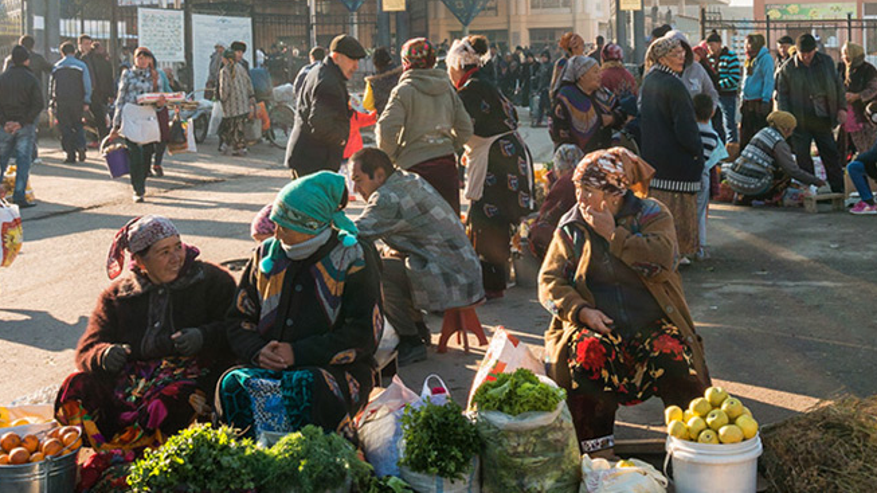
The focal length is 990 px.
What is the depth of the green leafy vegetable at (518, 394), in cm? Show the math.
Endpoints: (472, 403), (564, 391)
Physical size ≈ 33.4 cm
Apparent size = √((564 − 472)² + (403 − 391)²) = 93 px
Depth = focal length × physical size ÷ apparent size = 990 × 33.4 ÷ 93 = 355.5 cm
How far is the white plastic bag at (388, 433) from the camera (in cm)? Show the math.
Endpoints: (399, 377), (375, 474)
Physical size ≈ 38.0 cm
Apparent size = √((399 − 375)² + (474 − 377)²) = 100 px
Depth = focal length × physical size ÷ apparent size = 990 × 38.0 ÷ 100 = 376.2 cm
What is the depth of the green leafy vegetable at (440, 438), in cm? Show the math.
Endpoints: (449, 399), (449, 479)
Physical size ≈ 28.3 cm
Apparent size = 479 − 399 = 80 px
Depth = focal length × physical size ÷ apparent size = 990 × 28.3 ÷ 80 = 350.2 cm
